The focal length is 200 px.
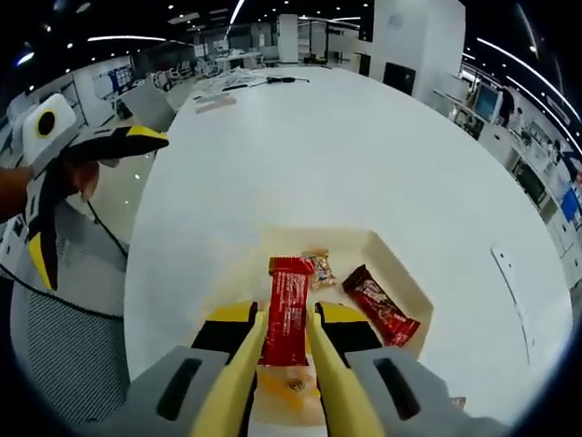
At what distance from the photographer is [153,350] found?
0.144 metres

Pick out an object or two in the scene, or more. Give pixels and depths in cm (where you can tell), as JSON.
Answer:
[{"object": "mesh chair", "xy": [62, 338]}, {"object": "cable", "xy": [112, 235]}, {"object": "cream tray-shaped container", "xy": [403, 273], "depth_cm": 17.7}, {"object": "dark red packet", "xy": [380, 305], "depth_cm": 16.8}, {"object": "red snack bar", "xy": [287, 305], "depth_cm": 12.5}, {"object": "small pale snack", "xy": [319, 268], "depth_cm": 20.4}]

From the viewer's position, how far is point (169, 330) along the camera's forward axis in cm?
16.4

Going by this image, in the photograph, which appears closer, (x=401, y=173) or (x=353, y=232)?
(x=353, y=232)

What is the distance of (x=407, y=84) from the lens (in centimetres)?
171.8

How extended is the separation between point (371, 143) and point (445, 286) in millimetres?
335

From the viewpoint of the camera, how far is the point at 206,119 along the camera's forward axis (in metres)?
0.503

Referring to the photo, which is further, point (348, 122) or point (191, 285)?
point (348, 122)

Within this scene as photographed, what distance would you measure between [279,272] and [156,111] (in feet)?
4.617

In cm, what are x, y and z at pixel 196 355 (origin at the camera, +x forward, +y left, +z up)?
(5.3, 3.4, -5.0)

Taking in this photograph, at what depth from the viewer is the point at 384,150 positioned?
38.3 centimetres

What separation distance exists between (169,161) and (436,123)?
2.980ft

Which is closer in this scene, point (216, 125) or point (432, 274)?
point (432, 274)

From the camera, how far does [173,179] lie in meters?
0.325

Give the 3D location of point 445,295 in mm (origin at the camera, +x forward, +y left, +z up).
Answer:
(182, -200, -99)

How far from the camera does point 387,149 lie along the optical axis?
386 mm

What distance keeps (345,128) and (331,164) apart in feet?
0.578

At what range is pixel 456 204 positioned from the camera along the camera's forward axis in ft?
0.928
